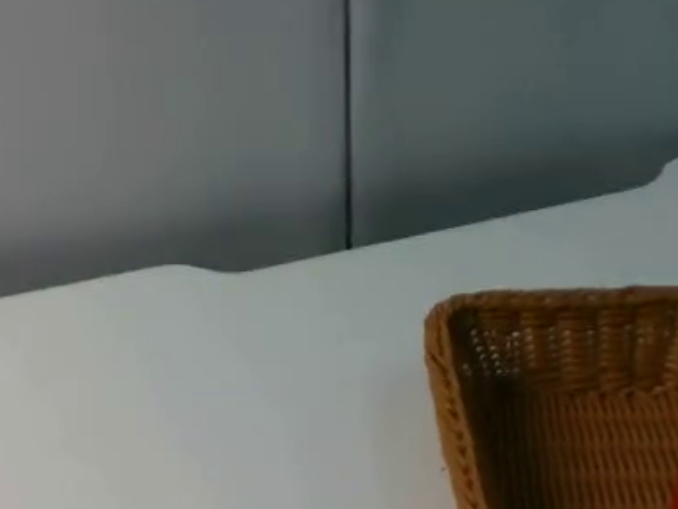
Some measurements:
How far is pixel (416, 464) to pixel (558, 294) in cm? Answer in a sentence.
The vector from pixel (416, 464) to pixel (558, 294) has a length of 13.4 cm.
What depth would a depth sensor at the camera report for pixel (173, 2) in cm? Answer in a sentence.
Measured from the camera, pixel (173, 2) is 73.4 cm away.
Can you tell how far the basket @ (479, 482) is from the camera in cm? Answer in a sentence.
The range from the camera to the basket @ (479, 482) is 53.7 cm.
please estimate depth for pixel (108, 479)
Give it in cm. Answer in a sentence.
The depth at pixel (108, 479) is 61.7 cm.
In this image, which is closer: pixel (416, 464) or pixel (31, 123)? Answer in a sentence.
For pixel (416, 464) versus pixel (31, 123), closer to the camera is pixel (416, 464).
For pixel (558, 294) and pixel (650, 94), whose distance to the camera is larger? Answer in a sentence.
Of the pair pixel (558, 294) and pixel (650, 94), the one farther out is pixel (650, 94).
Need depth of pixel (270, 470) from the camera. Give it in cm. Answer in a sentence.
The estimated depth of pixel (270, 470) from the camera is 62.3 cm.
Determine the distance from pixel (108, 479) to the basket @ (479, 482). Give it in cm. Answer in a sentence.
Measured point to point, pixel (108, 479) and the basket @ (479, 482) are 21.5 cm apart.
